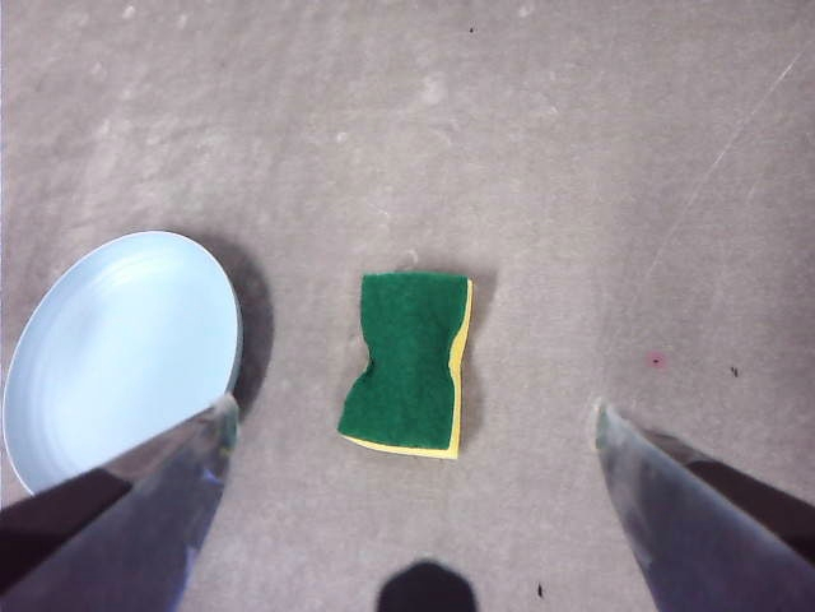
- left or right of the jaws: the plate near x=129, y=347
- Left.
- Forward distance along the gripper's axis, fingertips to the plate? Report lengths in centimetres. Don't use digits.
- Twenty-seven centimetres.
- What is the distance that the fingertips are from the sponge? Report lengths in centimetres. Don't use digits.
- Eighteen centimetres.
